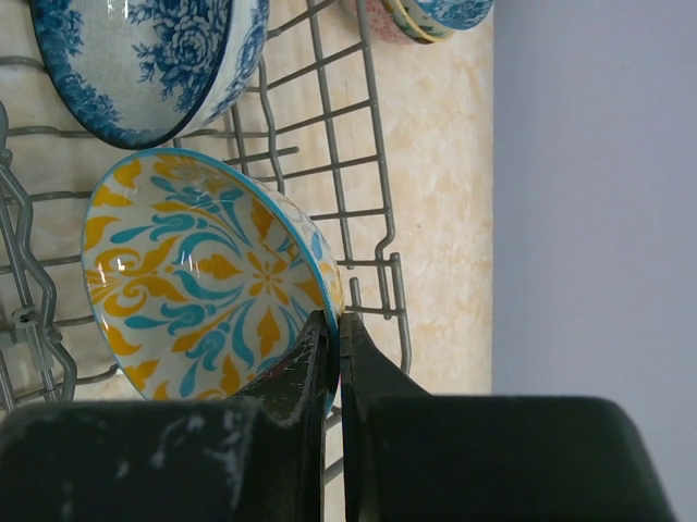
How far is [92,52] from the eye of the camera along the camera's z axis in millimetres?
200

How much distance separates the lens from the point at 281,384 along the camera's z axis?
0.086 m

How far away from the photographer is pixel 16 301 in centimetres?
18.7

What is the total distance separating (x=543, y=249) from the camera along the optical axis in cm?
55.8

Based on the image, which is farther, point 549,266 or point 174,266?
point 549,266

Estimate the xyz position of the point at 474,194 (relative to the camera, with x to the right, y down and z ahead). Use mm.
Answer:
(150, -84, 509)

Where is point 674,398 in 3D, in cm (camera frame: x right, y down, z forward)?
(36.1, 14.8, 46.7)

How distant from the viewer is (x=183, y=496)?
3.0 cm

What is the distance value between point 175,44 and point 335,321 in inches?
6.79

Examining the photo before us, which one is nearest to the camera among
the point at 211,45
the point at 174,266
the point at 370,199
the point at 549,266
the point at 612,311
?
the point at 174,266

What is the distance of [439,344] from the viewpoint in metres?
0.454

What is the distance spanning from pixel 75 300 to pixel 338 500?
16.7 cm

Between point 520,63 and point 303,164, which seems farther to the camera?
point 520,63

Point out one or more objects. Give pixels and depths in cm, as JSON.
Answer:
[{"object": "yellow-and-teal bowl", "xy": [207, 272], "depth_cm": 18.6}]

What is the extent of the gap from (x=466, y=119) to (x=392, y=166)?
6.34 inches

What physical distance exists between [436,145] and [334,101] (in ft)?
0.489

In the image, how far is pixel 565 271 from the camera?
21.30 inches

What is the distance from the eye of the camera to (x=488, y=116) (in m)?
0.534
